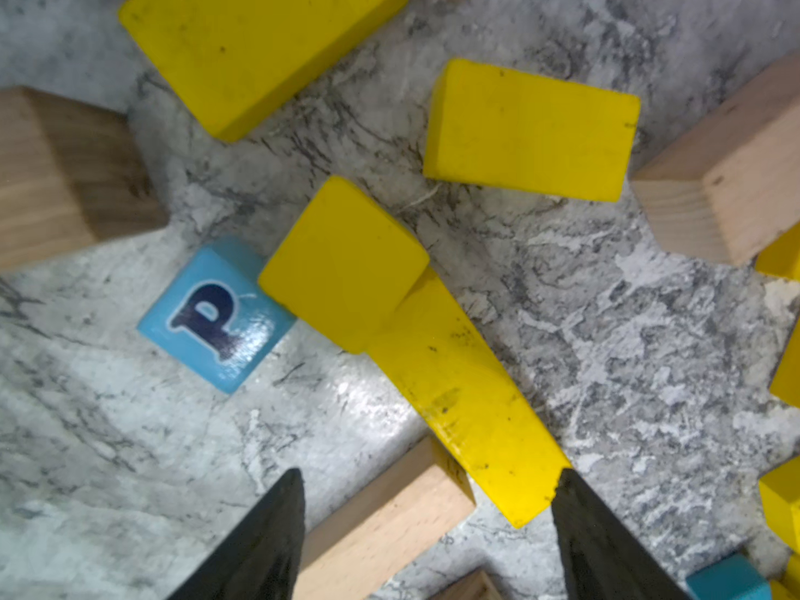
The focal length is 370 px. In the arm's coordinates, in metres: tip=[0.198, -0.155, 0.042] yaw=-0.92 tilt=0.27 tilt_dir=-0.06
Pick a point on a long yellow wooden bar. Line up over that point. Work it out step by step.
Long yellow wooden bar: at (456, 399)
Where the gripper would land: (406, 406)
Gap right in the picture ≈ 0.014 m
Gap up in the picture ≈ 0.010 m
Picture right, in the arm's axes = (cos(yaw), sin(yaw)) = (cos(-0.92), sin(-0.92)) = (0.606, -0.796)
Picture up, in the arm's axes = (-sin(yaw), cos(yaw)) = (0.796, 0.606)
Move = gap right · picture right + gap up · picture up = 0.014 · (0.606, -0.796) + 0.010 · (0.796, 0.606) = (0.016, -0.005) m
Target = tip + move = (0.198, -0.155) + (0.016, -0.005) = (0.214, -0.160) m
Length of the move = √(0.016² + (-0.005)²) = 0.017 m
Lined up before the move (within 0.02 m)? 0.017 < 0.02, so yes
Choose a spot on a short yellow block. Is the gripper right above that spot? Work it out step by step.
Short yellow block: at (341, 262)
Where the gripper would land: (406, 406)
Gap right in the picture ≈ -0.017 m
Gap up in the picture ≈ 0.056 m
Picture right, in the arm's axes = (cos(yaw), sin(yaw)) = (cos(-0.92), sin(-0.92)) = (0.606, -0.796)
Picture up, in the arm's axes = (-sin(yaw), cos(yaw)) = (0.796, 0.606)
Move = gap right · picture right + gap up · picture up = -0.017 · (0.606, -0.796) + 0.056 · (0.796, 0.606) = (0.034, 0.047) m
Target = tip + move = (0.198, -0.155) + (0.034, 0.047) = (0.232, -0.108) m
Length of the move = √(0.034² + 0.047²) = 0.058 m
Lined up (within 0.02 m)? 0.058 ≥ 0.02, so no
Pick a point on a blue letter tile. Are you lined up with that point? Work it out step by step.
Blue letter tile: at (218, 314)
Where the gripper would land: (406, 406)
Gap right in the picture ≈ -0.048 m
Gap up in the picture ≈ 0.042 m
Picture right, in the arm's axes = (cos(yaw), sin(yaw)) = (cos(-0.92), sin(-0.92)) = (0.606, -0.796)
Picture up, in the arm's axes = (-sin(yaw), cos(yaw)) = (0.796, 0.606)
Move = gap right · picture right + gap up · picture up = -0.048 · (0.606, -0.796) + 0.042 · (0.796, 0.606) = (0.004, 0.064) m
Target = tip + move = (0.198, -0.155) + (0.004, 0.064) = (0.202, -0.091) m
Length of the move = √(0.004² + 0.064²) = 0.064 m
Lined up (within 0.02 m)? 0.064 ≥ 0.02, so no
